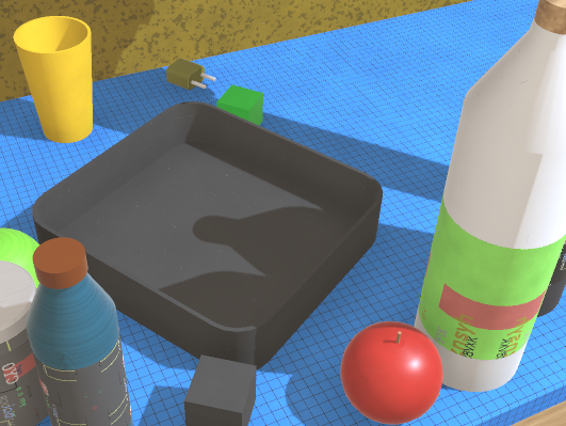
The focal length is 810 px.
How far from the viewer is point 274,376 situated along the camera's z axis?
63.6cm

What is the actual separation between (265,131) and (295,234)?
0.11 m

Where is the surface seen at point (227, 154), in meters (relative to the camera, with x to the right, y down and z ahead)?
(-0.057, -0.061, 0.840)

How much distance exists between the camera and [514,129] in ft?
1.57

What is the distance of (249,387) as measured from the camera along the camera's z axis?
57.7 cm

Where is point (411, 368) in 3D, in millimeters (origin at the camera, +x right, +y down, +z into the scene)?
(90, 109, 566)

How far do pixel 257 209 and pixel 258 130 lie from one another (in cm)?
8.0

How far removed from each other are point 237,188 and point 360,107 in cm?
20.3

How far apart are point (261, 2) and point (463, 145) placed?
2.356 feet

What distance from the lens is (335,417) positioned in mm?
609

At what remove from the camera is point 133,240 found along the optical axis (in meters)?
0.74

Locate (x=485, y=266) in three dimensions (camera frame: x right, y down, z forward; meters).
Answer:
(0.136, 0.036, 0.545)

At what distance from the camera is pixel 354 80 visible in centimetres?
96.1

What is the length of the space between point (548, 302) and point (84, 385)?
389mm

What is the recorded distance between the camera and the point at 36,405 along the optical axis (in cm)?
57.7

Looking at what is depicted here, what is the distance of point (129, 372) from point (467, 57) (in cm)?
60.6

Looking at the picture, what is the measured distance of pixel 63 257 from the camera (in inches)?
18.66

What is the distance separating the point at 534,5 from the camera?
1122mm
